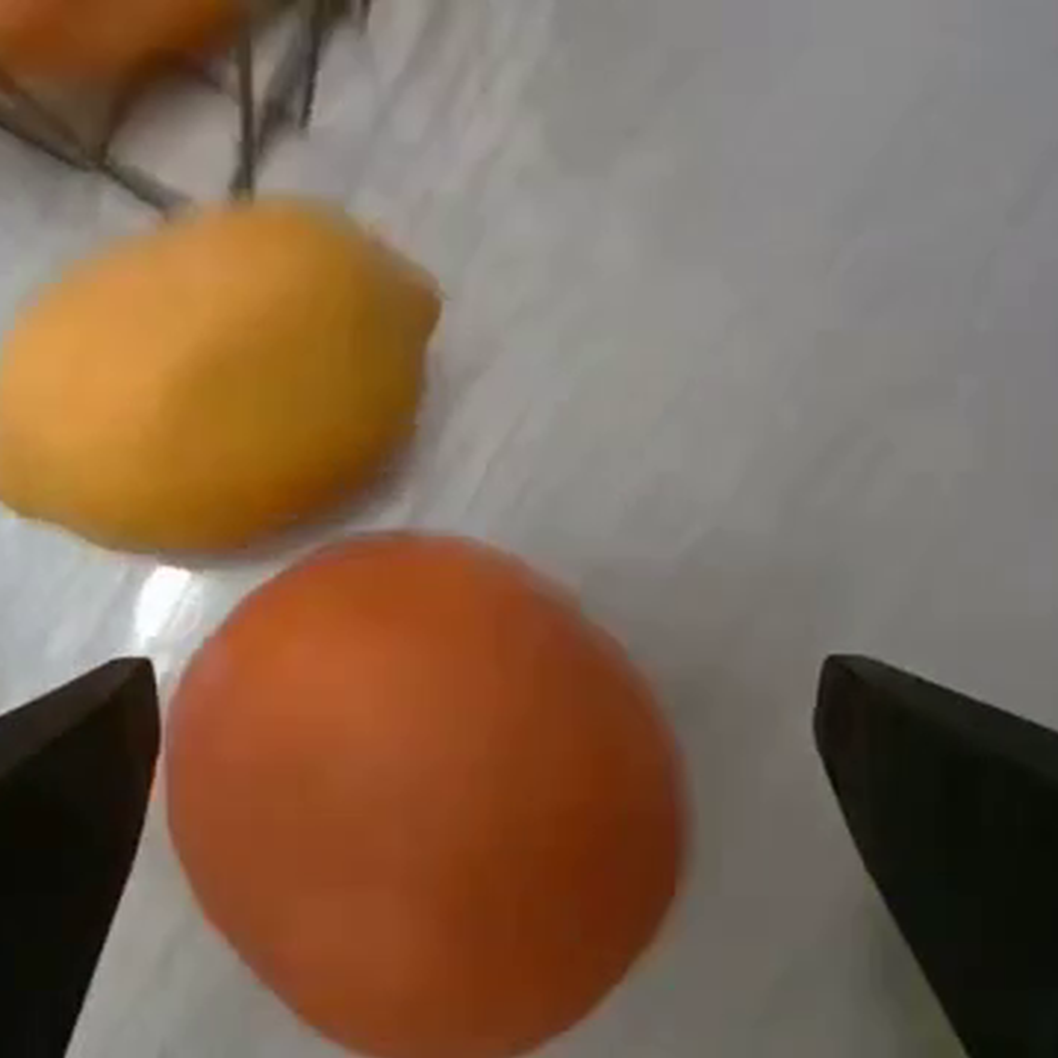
Along the camera's viewing axis, the orange round fruit is 12.0 centimeters out.
The yellow lemon is approximately 6.6 centimeters in width.
Along the camera's viewing axis, the yellow lemon is 14.1 centimeters out.
The actual distance between the orange round fruit at (x=422, y=779) and the yellow lemon at (x=210, y=366) is close to 6.7 centimeters.
